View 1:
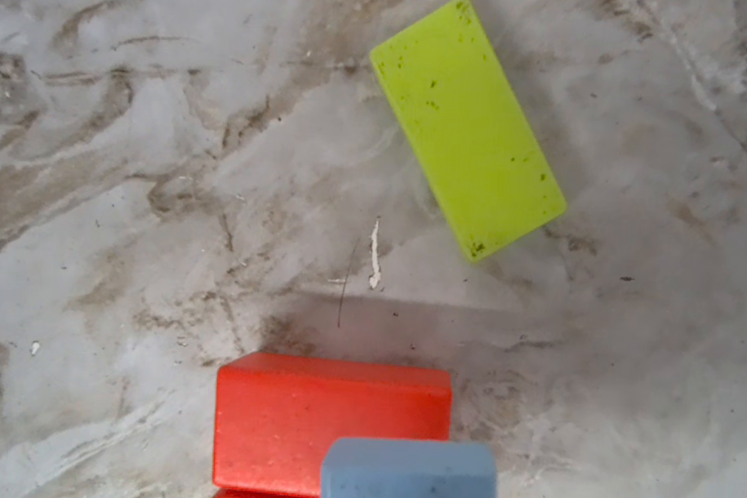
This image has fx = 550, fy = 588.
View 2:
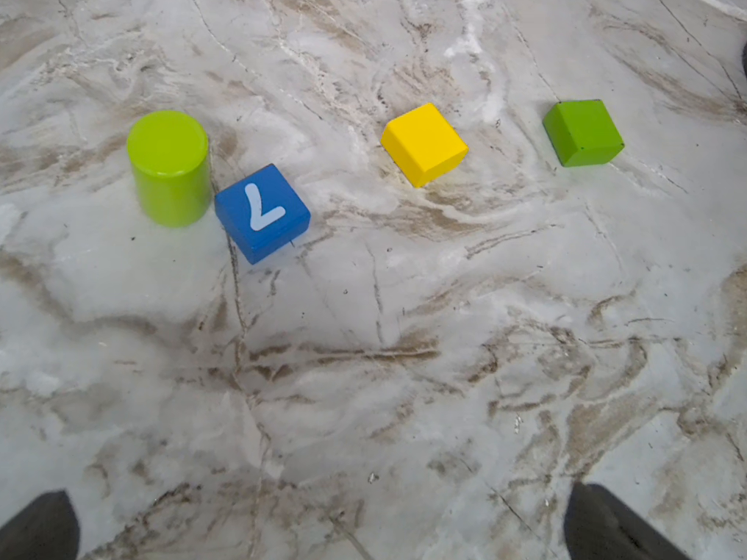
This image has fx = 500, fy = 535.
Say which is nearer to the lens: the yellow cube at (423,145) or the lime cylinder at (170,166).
The lime cylinder

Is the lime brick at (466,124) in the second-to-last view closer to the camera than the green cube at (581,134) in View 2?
Yes

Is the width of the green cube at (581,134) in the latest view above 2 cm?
Yes

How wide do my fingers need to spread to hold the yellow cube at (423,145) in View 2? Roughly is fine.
About 3 cm

